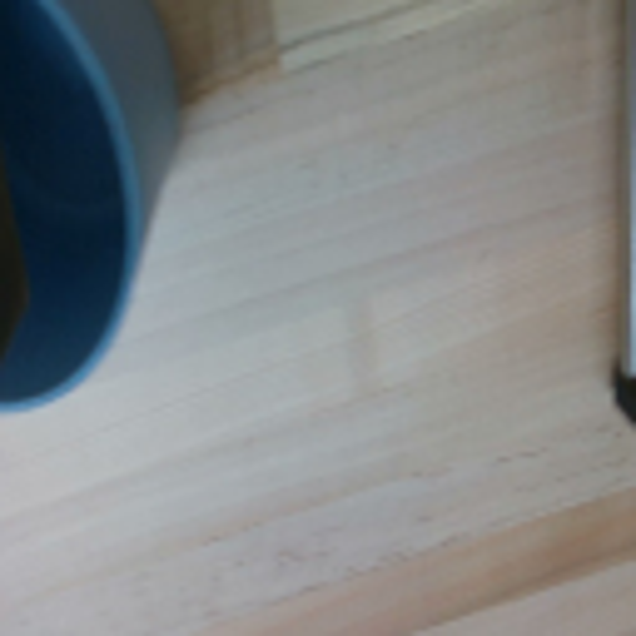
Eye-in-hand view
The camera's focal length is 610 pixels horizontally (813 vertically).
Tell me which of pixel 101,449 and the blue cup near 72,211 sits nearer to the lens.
the blue cup near 72,211
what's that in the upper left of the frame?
It's a blue cup-like container with a round rim, partly cut off by the frame edge.
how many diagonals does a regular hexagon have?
A regular hexagon has 9 diagonals.
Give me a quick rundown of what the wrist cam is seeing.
It's a blurry view of a pale wooden surface with diagonal grain, mostly empty in the middle. A blue, round-rimmed container is cut off at the upper left. At the right edge there's a sliver of something light grey with a black corner.
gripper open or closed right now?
Can't tell from this view
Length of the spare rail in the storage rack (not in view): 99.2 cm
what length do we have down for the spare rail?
The spare rail is listed as 99.2 cm long.
